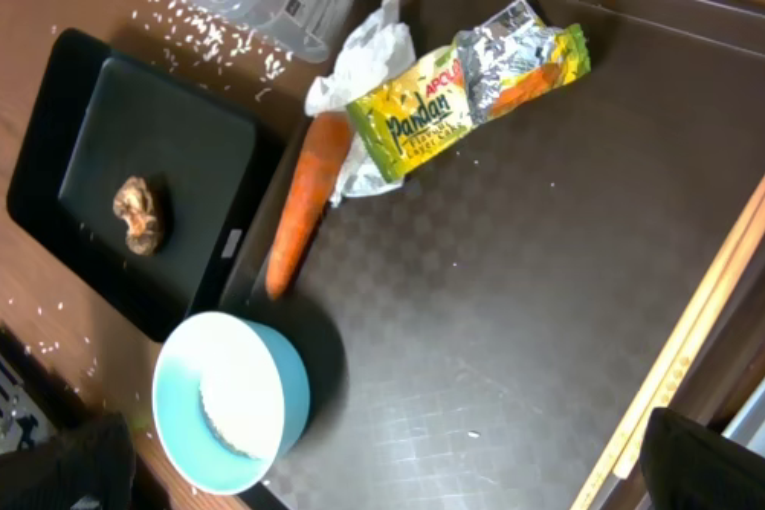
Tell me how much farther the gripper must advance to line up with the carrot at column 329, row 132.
Approximately 25.9cm.
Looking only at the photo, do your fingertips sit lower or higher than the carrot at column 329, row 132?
The fingertips are lower in the photo.
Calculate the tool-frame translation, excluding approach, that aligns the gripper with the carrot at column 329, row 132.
Shift 4.2cm left and 2.0cm up.
